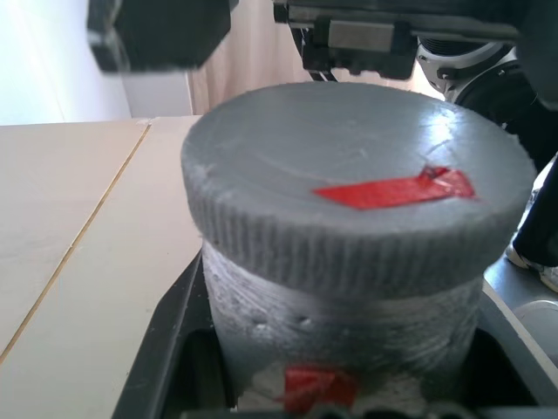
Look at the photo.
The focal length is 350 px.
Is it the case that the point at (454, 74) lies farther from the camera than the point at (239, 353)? yes
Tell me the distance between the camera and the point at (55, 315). about 27.1cm
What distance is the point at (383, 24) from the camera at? about 7.8cm
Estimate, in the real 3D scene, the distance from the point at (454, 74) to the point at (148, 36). about 24.1cm
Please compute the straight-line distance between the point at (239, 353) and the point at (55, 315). about 27.9cm
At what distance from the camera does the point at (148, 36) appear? about 6.6cm
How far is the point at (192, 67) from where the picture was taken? about 7.9cm
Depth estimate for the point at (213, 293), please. about 6.1cm
